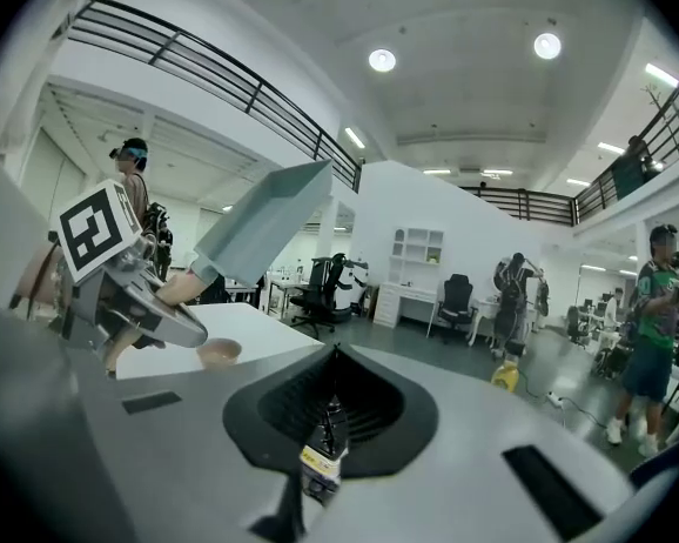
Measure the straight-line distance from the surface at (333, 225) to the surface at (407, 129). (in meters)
4.851

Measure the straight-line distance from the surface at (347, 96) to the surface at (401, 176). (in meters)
2.499

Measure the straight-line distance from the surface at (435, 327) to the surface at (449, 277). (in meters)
1.046

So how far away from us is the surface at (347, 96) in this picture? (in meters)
3.201

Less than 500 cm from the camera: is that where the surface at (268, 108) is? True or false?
true

